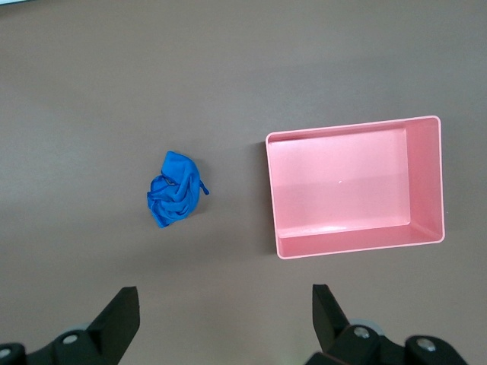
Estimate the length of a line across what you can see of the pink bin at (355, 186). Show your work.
Physical size ≈ 32.7 cm
Edges: (272, 196), (441, 178)
Size in the image = √((441 - 272)² + (196 - 178)²) = 170 px
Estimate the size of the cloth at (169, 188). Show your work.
Physical size ≈ 12.0 cm
Edges: (148, 199), (199, 173)
Size in the image = √((199 - 148)² + (199 - 173)²) = 57 px
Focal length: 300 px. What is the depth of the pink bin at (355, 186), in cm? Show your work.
Distance = focal length × physical size / size in the image = 300 × 32.7 / 170 = 57.7 cm
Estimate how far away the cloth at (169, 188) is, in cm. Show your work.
Distance = focal length × physical size / size in the image = 300 × 12.0 / 57 = 63.2 cm
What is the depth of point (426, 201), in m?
0.589
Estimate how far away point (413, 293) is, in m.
0.666
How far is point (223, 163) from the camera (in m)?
0.639
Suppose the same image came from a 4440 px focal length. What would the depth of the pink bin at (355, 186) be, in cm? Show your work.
Distance = focal length × physical size / size in the image = 4440 × 32.7 / 170 = 854.0 cm
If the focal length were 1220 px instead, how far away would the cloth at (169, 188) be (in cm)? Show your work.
Distance = focal length × physical size / size in the image = 1220 × 12.0 / 57 = 256.8 cm
